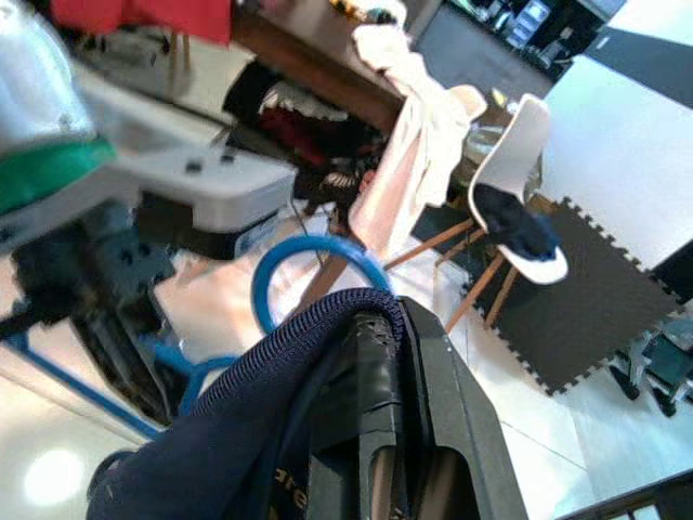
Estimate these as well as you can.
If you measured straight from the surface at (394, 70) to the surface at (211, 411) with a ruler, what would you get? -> 82.2 cm
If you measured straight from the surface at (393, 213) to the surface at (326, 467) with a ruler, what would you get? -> 78.8 cm
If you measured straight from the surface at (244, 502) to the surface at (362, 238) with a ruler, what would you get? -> 78.5 cm
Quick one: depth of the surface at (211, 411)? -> 11.1 cm
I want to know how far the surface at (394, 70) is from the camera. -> 82.4 cm
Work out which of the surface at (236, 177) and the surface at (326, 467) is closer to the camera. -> The surface at (326, 467)
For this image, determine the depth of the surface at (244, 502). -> 10.3 cm
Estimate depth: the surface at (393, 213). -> 83.8 cm
